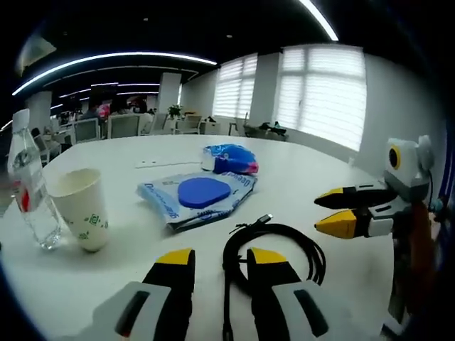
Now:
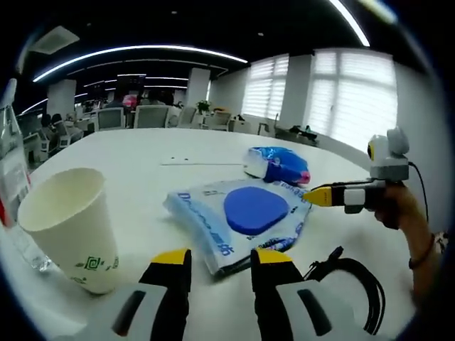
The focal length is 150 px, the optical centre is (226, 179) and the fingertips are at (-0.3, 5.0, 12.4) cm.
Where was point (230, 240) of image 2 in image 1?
[178, 210]
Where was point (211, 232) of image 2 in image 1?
[165, 206]
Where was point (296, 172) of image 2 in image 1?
[243, 164]
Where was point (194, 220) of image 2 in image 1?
[154, 199]
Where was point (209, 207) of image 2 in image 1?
[166, 191]
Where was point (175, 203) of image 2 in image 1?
[143, 190]
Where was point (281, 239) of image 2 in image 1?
[218, 210]
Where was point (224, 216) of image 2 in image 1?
[176, 196]
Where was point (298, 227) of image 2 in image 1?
[234, 203]
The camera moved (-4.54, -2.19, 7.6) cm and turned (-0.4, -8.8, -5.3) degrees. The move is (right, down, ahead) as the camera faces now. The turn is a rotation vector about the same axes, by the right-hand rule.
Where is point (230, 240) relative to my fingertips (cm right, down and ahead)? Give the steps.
Same point in image 1: (178, 210)
Lens distortion: small
Corrected for the turn = (178, 210) rotated by (0.4, 8.8, 5.3) degrees = (200, 204)
Disparity in y = 204 - 240 = -36 px
Pixels from centre = 204 - 179 = 25 px
Depth = (focal length * move down - pixels from centre * move ahead) / disparity = (150 * (-2.19) - 25 * 7.6) / (-36) = (-328.5 - 190) / (-36) = -518.5 / (-36) = 14.4 cm
Right of the camera ~ 0.4 cm
Down from the camera ~ 6.2 cm
Offset = (right, down, depth) - fingertips = (0.4, 6.2, 14.4) - (-0.3, 5.0, 12.4) = (0.7, 1.2, 2.0) cm
Between the fingers? no
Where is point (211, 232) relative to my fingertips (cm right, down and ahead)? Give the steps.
Same point in image 1: (165, 206)
Lens distortion: small
Corrected for the turn = (165, 206) rotated by (0.4, 8.8, 5.3) degrees = (188, 199)
Disparity in y = 199 - 232 = -33 px
Pixels from centre = 199 - 179 = 20 px
Depth = (focal length * move down - pixels from centre * move ahead) / disparity = (150 * (-2.19) - 20 * 7.6) / (-33) = (-328.5 - 152) / (-33) = -480.5 / (-33) = 14.6 cm
Right of the camera ~ -1.5 cm
Down from the camera ~ 5.4 cm
Offset = (right, down, depth) - fingertips = (-1.5, 5.4, 14.6) - (-0.3, 5.0, 12.4) = (-1.2, 0.4, 2.2) cm
Between the fingers? no
